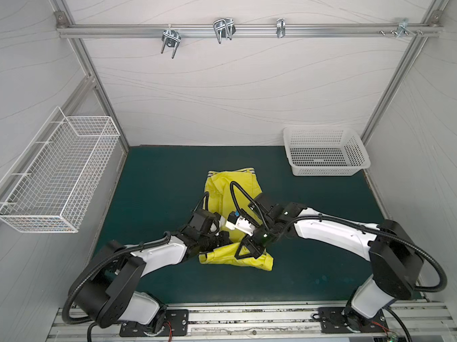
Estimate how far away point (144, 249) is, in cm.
52.6
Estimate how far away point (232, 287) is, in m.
0.81
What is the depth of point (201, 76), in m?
0.98
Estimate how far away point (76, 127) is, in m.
0.80
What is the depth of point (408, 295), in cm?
45.2
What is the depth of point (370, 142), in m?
1.21
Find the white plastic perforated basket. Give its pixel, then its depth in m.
(340, 151), 1.214 m
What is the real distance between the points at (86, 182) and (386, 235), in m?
0.70
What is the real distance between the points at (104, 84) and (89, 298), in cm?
84.9
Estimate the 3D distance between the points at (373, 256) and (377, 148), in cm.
82.4
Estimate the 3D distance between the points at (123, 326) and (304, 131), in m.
1.05
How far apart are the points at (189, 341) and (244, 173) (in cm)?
62.5
